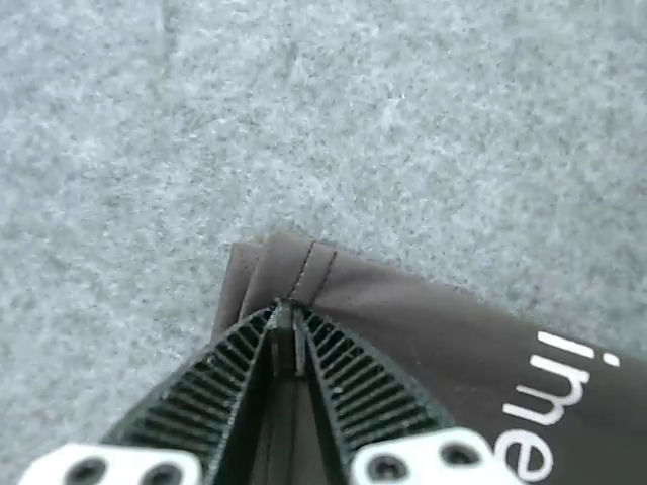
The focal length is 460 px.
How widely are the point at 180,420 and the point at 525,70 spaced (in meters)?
0.124

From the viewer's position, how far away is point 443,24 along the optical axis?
0.132 metres

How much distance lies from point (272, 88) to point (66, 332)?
0.091 m

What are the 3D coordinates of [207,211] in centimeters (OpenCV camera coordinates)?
(-3.0, -0.8, 13.1)

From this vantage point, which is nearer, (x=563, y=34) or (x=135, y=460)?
(x=135, y=460)

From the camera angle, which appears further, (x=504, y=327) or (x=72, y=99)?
(x=72, y=99)

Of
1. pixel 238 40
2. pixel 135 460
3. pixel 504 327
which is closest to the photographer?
pixel 135 460

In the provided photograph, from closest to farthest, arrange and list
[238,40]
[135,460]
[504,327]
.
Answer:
[135,460]
[504,327]
[238,40]

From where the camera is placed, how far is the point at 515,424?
114 millimetres

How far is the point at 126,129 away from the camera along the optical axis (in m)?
0.136

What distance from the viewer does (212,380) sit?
95 millimetres

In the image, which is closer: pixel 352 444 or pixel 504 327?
pixel 352 444

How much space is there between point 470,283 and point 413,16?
0.078 m

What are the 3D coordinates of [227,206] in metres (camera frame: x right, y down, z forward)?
(-0.024, -0.009, 0.131)

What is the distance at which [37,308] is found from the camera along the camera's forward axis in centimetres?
13.2

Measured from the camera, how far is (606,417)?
0.360ft

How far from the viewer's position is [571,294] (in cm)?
12.0

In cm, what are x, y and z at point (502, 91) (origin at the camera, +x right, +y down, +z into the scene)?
(5.3, -4.1, 12.8)

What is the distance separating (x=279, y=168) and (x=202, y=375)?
61 mm

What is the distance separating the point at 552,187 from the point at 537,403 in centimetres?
5.6

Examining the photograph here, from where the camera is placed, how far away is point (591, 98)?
4.95 inches

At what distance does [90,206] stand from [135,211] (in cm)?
1.4

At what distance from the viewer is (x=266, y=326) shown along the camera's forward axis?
11.5 centimetres
